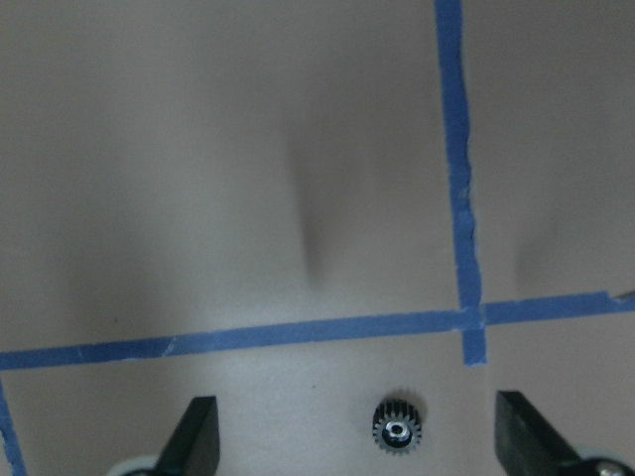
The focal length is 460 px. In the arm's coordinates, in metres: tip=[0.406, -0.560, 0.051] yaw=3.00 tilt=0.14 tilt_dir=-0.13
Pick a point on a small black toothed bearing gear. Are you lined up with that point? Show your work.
Small black toothed bearing gear: pixel (395, 420)
Where the gripper would land: (361, 353)
Error right in the image ≈ 0.015 m
Error up in the image ≈ -0.030 m
Image right, in the arm's axes = (cos(yaw), sin(yaw)) = (cos(3.00), sin(3.00)) = (-0.990, 0.141)
Image up, in the arm's axes = (-sin(yaw), cos(yaw)) = (-0.141, -0.990)
Move = error right · image right + error up · image up = 0.015 · (-0.990, 0.141) + (-0.030) · (-0.141, -0.990) = (-0.011, 0.032) m
Goal = tip + move = (0.406, -0.560) + (-0.011, 0.032) = (0.395, -0.528) m
Distance to move = √((-0.011)² + 0.032²) = 0.034 m
Lined up (within 0.02 m)? 0.034 ≥ 0.02, so no
